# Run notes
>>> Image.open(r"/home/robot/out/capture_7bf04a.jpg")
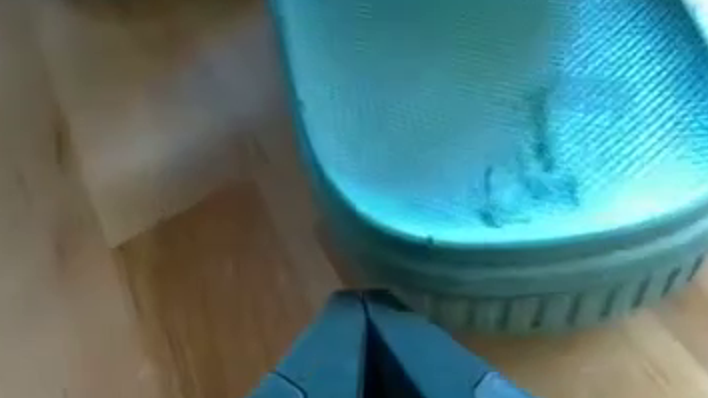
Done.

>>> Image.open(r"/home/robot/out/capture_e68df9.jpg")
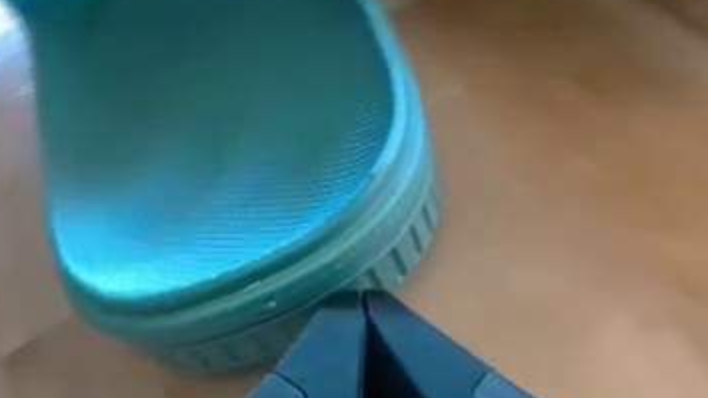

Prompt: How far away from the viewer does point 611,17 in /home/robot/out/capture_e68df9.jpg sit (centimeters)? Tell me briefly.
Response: 15.0 centimetres.

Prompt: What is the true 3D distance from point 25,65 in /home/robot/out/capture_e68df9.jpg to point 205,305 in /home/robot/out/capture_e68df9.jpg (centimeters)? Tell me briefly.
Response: Estimated: 15.2 centimetres.

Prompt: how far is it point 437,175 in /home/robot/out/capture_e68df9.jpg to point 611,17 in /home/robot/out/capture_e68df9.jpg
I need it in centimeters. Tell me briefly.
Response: Somewhere around 5.6 centimetres.

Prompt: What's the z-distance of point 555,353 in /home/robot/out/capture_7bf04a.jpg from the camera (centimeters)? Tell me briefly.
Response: 12.1 centimetres, roughly.

